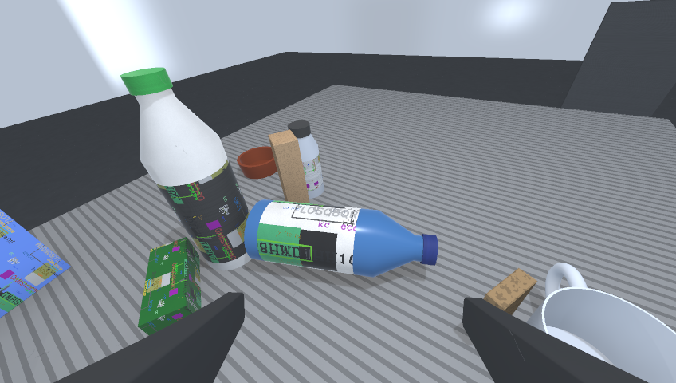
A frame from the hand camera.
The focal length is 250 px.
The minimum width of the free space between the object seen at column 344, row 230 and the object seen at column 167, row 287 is 0.06 meters.
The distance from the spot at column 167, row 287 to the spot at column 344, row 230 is 0.18 meters.
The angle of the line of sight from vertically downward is 52°.
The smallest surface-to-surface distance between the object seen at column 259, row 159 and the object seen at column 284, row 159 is 0.10 meters.
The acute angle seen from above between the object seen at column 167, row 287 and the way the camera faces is 23°.
